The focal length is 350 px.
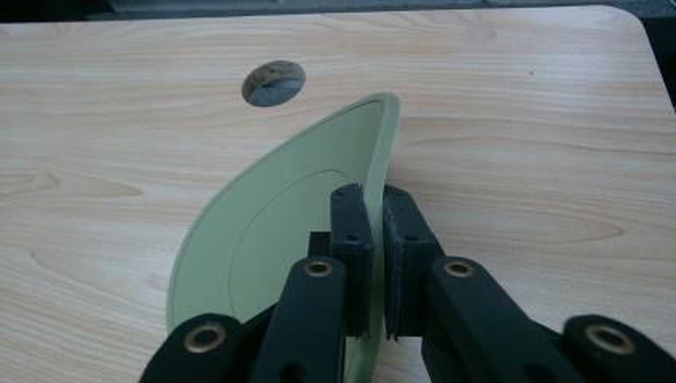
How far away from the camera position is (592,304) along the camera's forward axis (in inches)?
6.07

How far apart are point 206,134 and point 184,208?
0.195 feet

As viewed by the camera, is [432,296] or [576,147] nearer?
[432,296]

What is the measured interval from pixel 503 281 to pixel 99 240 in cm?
23.3

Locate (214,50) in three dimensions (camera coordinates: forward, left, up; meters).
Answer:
(0.297, 0.105, 0.123)

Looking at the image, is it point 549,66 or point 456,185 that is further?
point 549,66

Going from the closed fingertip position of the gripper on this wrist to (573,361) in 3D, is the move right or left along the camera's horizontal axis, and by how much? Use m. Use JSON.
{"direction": "right", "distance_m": 0.029}

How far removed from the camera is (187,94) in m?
0.27

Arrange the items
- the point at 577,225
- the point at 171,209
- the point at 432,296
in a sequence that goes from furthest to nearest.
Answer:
the point at 171,209 > the point at 577,225 > the point at 432,296

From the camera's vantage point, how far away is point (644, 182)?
17.9 cm

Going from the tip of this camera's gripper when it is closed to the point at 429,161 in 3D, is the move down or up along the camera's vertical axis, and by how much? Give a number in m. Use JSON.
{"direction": "up", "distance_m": 0.026}

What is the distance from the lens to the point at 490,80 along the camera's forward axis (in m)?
0.23

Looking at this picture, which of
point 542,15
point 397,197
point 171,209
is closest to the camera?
point 397,197

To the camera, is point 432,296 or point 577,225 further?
point 577,225

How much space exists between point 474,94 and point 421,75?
3.9 centimetres

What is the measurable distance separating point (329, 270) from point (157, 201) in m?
0.19

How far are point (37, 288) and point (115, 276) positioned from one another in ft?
0.17

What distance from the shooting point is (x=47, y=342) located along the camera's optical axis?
185 mm

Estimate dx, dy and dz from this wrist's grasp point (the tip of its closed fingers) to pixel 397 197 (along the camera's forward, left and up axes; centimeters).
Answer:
(-0.8, -0.9, 0.7)

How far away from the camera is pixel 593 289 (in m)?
0.16

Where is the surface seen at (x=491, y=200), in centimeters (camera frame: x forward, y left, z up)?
(18.6, -8.4, -0.4)

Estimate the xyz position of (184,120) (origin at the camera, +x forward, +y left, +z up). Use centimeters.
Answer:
(25.8, 11.4, 5.4)

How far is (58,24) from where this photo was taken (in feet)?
1.20

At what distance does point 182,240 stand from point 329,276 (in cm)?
16.1

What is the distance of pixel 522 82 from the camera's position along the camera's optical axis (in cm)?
22.5

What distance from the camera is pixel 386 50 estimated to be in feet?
0.86

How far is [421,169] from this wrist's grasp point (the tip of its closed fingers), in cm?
10.2
